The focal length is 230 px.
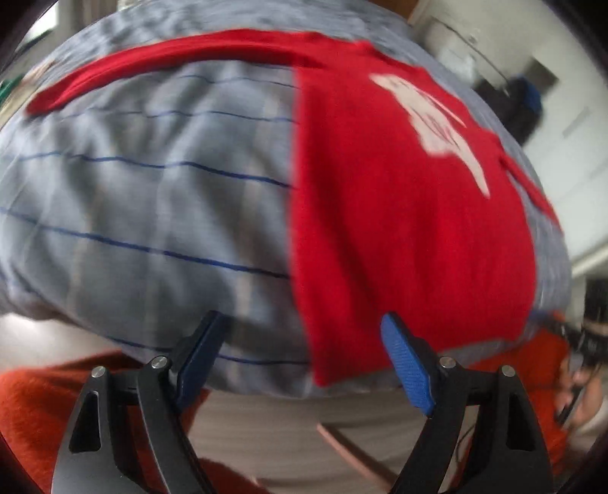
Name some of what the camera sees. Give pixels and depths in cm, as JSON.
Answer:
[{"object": "pale wood floor", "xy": [304, 436], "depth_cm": 56.8}, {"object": "red knit sweater", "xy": [410, 227], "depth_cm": 13.5}, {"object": "blue-grey striped sheet", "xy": [151, 198], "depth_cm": 9.8}]

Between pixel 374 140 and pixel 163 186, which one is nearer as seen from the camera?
pixel 163 186

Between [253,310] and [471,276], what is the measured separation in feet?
0.52

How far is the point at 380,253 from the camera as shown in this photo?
0.12 metres

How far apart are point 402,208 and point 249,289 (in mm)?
104

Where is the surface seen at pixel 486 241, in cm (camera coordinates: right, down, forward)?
(16.3, -0.9, 16.1)

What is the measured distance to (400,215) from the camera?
135 millimetres

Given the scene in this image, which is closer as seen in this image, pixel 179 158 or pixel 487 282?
pixel 179 158

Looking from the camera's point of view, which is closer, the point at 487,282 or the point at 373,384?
the point at 373,384

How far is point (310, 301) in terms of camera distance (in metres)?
0.11

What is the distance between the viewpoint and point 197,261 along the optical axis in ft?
0.33

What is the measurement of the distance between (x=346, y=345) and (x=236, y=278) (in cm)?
6.5

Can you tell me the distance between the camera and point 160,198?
10.0cm

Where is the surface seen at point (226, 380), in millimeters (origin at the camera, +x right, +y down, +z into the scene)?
(-39, 66, 102)

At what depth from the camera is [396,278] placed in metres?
0.12

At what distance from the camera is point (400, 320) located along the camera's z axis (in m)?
0.10

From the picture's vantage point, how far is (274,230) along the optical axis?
0.12m

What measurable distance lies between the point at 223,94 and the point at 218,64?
56mm
